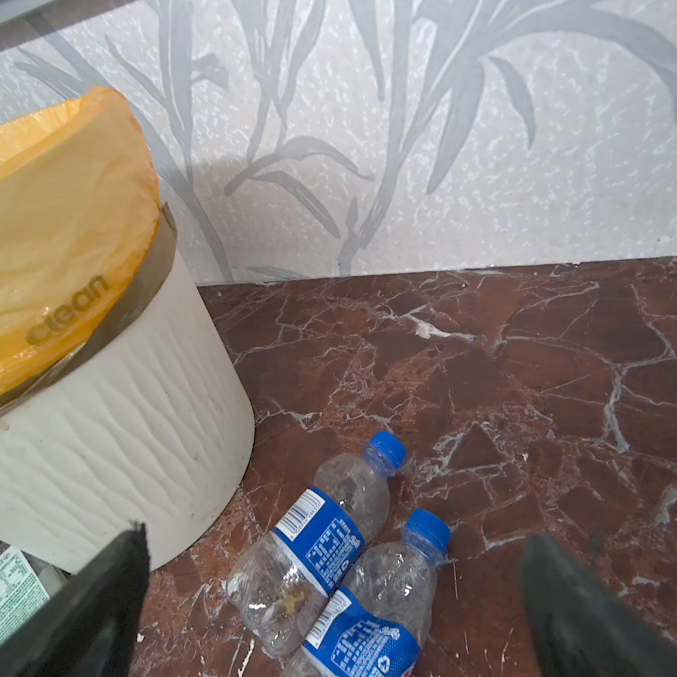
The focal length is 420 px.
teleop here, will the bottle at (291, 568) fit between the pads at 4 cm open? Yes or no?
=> no
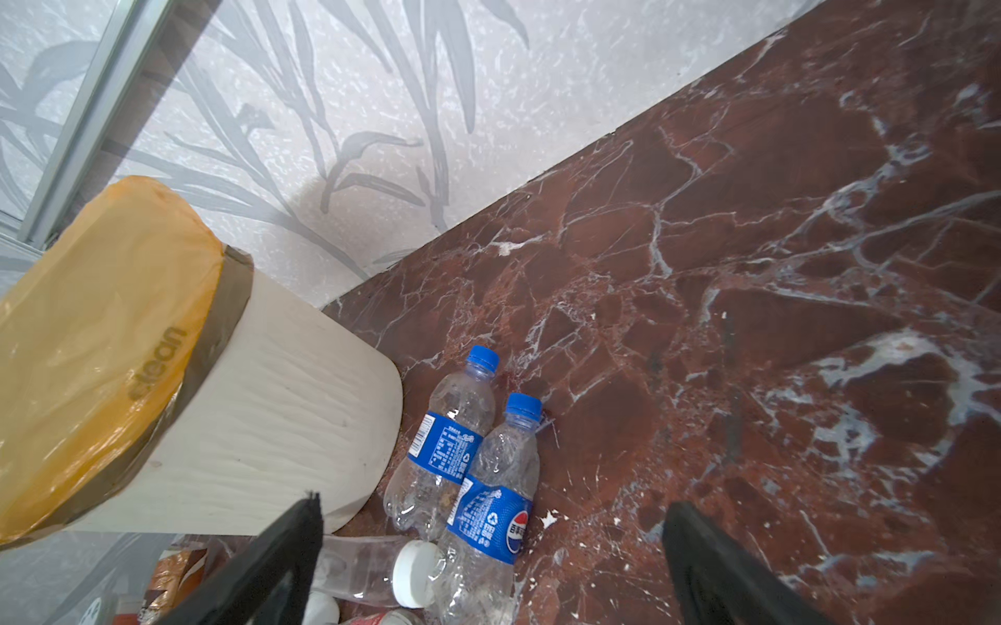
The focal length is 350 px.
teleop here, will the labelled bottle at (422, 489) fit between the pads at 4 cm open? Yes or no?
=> no
